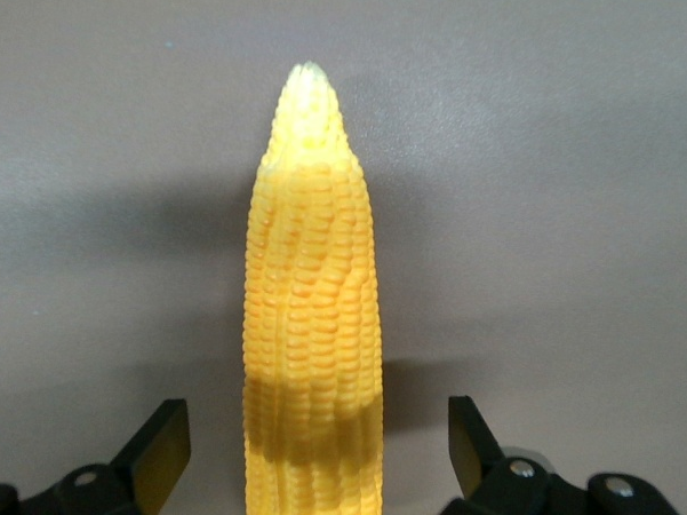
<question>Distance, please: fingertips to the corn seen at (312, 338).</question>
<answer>around 3.9 cm</answer>
